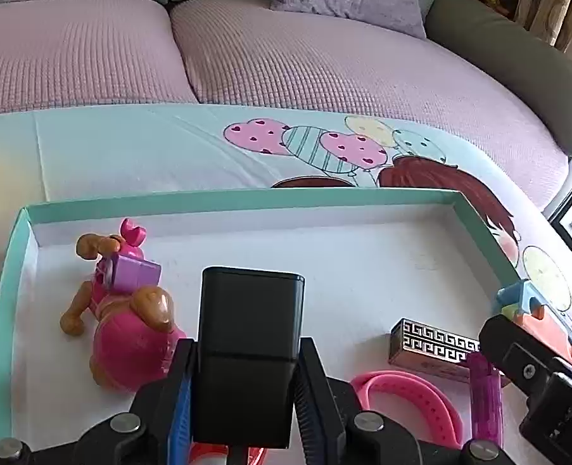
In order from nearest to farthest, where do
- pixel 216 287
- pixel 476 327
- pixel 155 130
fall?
pixel 216 287 < pixel 476 327 < pixel 155 130

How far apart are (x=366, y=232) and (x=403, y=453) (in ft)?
0.653

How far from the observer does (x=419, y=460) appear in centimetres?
6.4

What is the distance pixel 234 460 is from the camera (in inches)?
4.04

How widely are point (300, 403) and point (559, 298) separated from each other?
277mm

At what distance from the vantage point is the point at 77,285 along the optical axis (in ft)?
0.578

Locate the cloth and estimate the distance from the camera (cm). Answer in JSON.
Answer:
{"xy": [116, 151], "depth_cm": 25.7}

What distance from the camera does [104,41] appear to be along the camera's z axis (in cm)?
42.8

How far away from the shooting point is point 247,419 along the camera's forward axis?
0.333 ft

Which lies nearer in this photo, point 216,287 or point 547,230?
point 216,287

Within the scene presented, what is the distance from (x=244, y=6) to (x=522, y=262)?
66.3cm

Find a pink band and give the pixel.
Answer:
(414, 395)

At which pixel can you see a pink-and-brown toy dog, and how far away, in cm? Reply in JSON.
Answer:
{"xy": [123, 322], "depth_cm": 13.3}

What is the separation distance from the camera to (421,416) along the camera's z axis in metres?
0.173

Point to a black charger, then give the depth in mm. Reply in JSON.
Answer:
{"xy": [249, 354], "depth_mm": 104}

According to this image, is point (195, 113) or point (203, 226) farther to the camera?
point (195, 113)

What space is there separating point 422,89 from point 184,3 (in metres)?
0.554

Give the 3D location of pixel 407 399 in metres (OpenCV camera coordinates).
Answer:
(0.063, 0.083, 0.177)

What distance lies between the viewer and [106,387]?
14.5cm

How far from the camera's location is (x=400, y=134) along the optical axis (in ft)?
1.269

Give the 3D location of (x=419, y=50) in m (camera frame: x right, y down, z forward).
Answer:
(0.280, -0.371, 0.706)

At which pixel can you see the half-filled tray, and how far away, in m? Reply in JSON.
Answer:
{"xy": [6, 322], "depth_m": 0.131}
